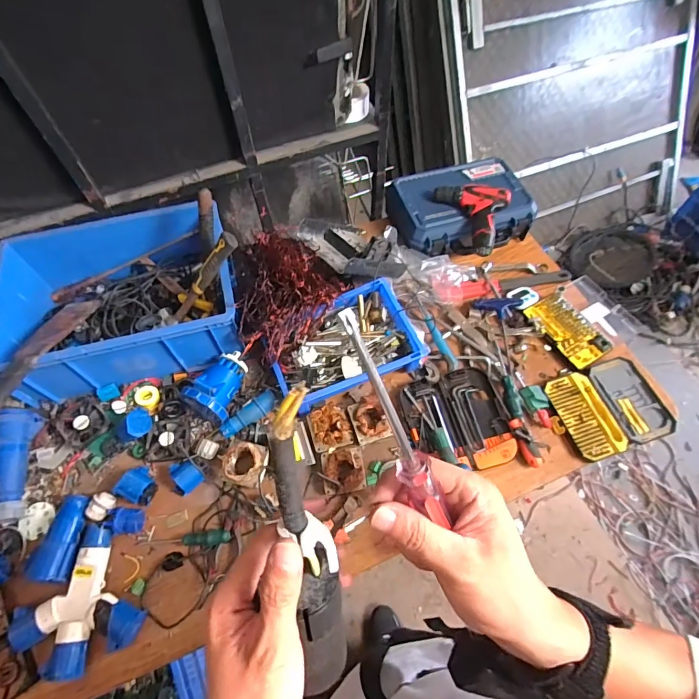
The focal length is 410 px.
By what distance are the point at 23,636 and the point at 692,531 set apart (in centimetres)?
203.9

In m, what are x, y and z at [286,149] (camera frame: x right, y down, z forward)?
(-0.163, -0.518, 1.060)

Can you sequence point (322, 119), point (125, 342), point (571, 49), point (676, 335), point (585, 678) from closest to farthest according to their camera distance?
point (585, 678), point (125, 342), point (322, 119), point (571, 49), point (676, 335)

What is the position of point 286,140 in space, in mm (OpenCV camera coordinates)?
(-161, -533, 1041)

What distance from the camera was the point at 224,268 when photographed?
0.840 m

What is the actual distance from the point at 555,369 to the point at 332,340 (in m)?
0.532

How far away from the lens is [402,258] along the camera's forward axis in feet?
3.465

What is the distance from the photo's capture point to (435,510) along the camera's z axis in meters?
0.236

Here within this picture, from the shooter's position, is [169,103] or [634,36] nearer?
[169,103]

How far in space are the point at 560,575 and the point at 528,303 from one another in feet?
3.130

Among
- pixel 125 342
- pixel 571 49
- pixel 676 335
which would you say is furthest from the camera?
pixel 676 335

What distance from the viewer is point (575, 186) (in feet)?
6.661

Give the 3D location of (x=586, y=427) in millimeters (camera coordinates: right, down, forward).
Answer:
(516, 170, 890)

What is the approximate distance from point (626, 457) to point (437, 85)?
174.1 cm

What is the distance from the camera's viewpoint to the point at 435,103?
176.5cm

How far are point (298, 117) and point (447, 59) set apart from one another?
0.974 metres

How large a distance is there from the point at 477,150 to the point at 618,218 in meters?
0.988

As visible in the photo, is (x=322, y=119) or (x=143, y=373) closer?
(x=143, y=373)

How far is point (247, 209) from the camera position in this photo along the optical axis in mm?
1369

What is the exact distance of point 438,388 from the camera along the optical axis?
2.943ft

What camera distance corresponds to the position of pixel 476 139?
1.742 m

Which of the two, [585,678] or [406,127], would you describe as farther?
[406,127]

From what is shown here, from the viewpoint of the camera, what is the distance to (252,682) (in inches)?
8.04
